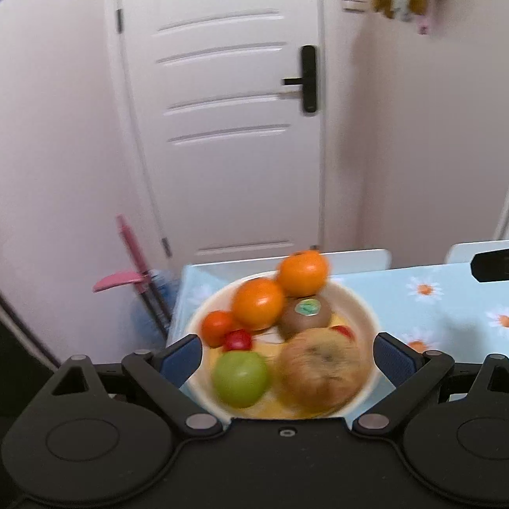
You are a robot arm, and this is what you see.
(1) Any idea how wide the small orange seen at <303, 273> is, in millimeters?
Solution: 56 mm
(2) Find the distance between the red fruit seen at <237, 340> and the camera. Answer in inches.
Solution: 11.3 in
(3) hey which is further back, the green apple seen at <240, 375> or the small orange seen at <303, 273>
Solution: the small orange
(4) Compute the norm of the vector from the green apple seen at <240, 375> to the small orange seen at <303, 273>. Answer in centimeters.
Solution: 12.6 cm
